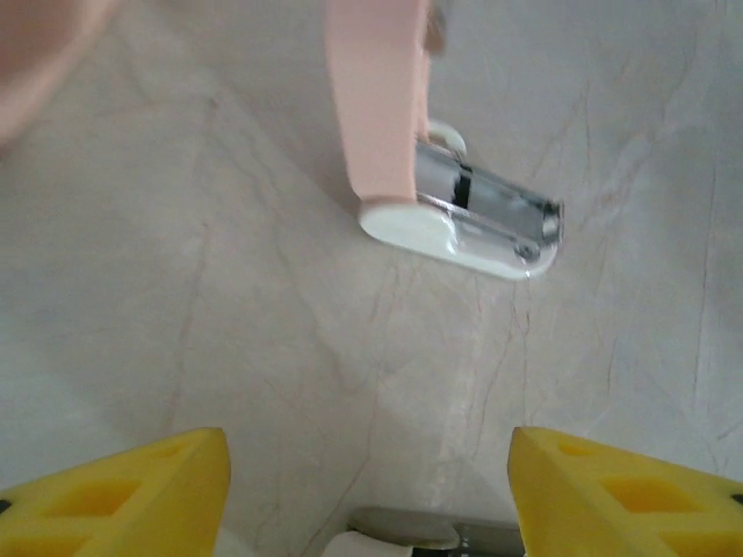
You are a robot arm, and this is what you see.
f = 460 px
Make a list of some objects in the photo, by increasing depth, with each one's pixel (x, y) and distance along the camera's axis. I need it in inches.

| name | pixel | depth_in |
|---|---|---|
| pink plastic object | [379, 63] | 2.8 |
| pink and white stapler | [417, 189] | 4.7 |

